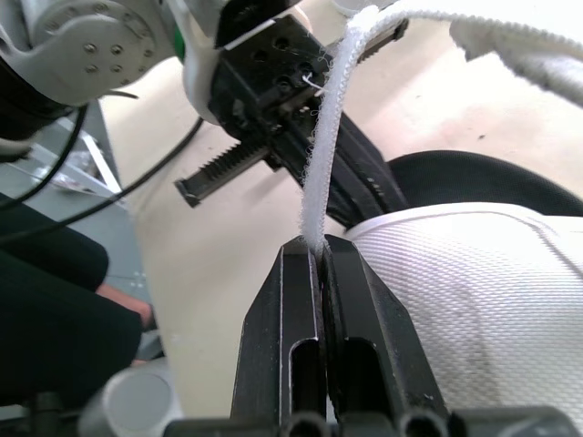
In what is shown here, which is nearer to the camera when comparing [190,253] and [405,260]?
[405,260]

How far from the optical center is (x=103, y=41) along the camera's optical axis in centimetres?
15.6

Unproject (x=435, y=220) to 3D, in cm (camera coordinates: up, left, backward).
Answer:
(0.0, -3.9, -9.7)

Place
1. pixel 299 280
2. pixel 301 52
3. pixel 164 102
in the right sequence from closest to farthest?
pixel 299 280
pixel 301 52
pixel 164 102

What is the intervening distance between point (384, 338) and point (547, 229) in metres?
0.066

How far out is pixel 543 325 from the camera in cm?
7.7

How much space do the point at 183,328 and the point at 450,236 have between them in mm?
140

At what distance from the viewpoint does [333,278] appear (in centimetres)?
7.7

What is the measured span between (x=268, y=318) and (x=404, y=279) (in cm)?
4.1

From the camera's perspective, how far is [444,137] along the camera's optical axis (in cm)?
15.9

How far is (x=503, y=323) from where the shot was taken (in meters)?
0.079

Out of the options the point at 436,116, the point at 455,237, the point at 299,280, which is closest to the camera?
the point at 299,280

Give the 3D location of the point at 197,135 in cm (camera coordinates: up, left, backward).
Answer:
(6.0, 6.8, -24.9)

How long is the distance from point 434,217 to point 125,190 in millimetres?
218

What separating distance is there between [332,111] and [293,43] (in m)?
0.050

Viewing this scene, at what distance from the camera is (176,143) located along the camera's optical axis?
0.833ft

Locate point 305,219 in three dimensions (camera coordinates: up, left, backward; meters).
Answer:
(0.000, -0.003, -0.096)

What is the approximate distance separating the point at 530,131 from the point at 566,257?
0.248 ft

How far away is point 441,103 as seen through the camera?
168 millimetres

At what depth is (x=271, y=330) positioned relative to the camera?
6.3cm

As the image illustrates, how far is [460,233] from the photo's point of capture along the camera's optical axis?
9.7 centimetres

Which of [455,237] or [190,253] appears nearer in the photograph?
[455,237]

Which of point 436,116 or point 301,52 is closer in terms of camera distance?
point 301,52
